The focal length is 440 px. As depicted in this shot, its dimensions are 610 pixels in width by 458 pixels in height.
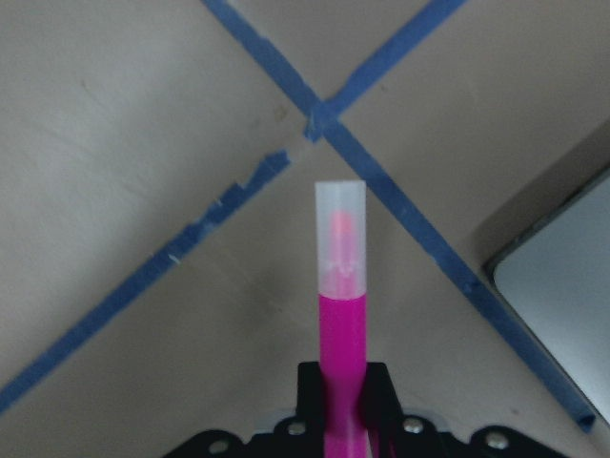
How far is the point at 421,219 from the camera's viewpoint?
0.20 metres

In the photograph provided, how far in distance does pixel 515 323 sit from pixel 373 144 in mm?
109

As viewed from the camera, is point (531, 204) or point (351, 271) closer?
point (351, 271)

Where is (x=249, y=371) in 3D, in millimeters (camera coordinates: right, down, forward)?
(-28, 68, 215)

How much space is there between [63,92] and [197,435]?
0.15 metres

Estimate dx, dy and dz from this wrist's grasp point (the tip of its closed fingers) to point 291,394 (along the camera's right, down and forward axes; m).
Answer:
(-0.020, 0.023, 0.057)

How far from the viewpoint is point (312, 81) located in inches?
7.39

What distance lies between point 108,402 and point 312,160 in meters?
0.15

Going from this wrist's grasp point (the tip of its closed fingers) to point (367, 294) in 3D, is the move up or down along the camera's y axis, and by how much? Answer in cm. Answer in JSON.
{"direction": "up", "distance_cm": 2.8}

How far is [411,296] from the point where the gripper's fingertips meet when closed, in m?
0.07

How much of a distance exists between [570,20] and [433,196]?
91 mm

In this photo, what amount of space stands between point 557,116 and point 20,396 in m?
0.28

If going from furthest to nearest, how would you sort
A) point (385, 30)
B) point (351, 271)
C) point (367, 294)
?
1. point (367, 294)
2. point (385, 30)
3. point (351, 271)

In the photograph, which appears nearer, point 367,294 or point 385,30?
point 385,30

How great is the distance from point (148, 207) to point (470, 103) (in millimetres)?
148

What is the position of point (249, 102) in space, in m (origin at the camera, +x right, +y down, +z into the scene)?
(-0.025, -0.055, 0.189)

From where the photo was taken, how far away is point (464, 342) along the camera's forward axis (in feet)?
0.70

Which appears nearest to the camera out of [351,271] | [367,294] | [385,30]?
[351,271]

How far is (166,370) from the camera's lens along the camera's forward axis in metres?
0.21

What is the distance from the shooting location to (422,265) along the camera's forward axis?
0.20 metres

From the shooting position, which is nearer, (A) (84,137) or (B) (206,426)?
(A) (84,137)

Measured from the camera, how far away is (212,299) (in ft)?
0.68

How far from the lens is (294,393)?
0.714 ft

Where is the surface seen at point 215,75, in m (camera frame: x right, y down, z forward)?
(-0.039, -0.065, 0.186)

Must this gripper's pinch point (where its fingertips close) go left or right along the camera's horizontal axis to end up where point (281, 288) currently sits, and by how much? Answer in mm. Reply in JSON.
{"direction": "left", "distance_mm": 25}

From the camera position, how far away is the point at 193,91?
0.615 feet

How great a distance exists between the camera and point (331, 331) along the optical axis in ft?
0.47
